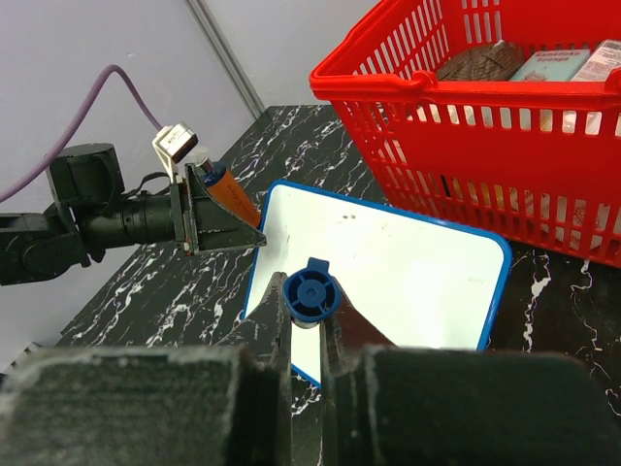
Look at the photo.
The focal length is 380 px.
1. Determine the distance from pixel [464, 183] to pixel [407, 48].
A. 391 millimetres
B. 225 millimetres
B
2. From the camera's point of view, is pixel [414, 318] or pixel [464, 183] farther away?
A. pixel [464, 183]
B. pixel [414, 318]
A
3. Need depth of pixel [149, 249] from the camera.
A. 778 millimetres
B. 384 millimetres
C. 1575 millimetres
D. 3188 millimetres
A
